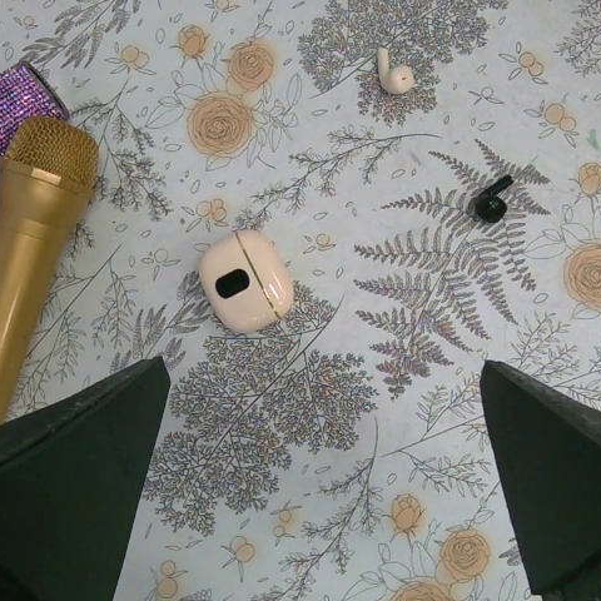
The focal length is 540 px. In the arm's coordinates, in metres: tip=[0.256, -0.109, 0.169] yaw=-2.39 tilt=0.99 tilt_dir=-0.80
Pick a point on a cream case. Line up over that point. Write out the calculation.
Cream case: pixel (247, 282)
Going straight down, the gripper lands at: (333, 372)
Offset right in the image ≈ -0.046 m
Offset up in the image ≈ 0.047 m
Image right, in the arm's axes = (cos(yaw), sin(yaw)) = (cos(-2.39), sin(-2.39)) = (-0.731, -0.683)
Image up, in the arm's axes = (-sin(yaw), cos(yaw)) = (0.683, -0.731)
Move = offset right × image right + offset up × image up = -0.046 × (-0.731, -0.683) + 0.047 × (0.683, -0.731) = (0.066, -0.003) m
Target = tip + move = (0.256, -0.109) + (0.066, -0.003) = (0.322, -0.112) m
Distance to move = √(0.066² + (-0.003)²) = 0.066 m
Lined up before moving (within 0.02 m)? 0.066 ≥ 0.02, so no
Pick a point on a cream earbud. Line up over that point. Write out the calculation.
Cream earbud: pixel (395, 78)
Going straight down, the gripper lands at: (333, 372)
Offset right in the image ≈ 0.035 m
Offset up in the image ≈ 0.167 m
Image right, in the arm's axes = (cos(yaw), sin(yaw)) = (cos(-2.39), sin(-2.39)) = (-0.731, -0.683)
Image up, in the arm's axes = (-sin(yaw), cos(yaw)) = (0.683, -0.731)
Move = offset right × image right + offset up × image up = 0.035 × (-0.731, -0.683) + 0.167 × (0.683, -0.731) = (0.088, -0.146) m
Target = tip + move = (0.256, -0.109) + (0.088, -0.146) = (0.344, -0.255) m
Distance to move = √(0.088² + (-0.146)²) = 0.170 m
Lined up before moving (within 0.02 m)? 0.170 ≥ 0.02, so no
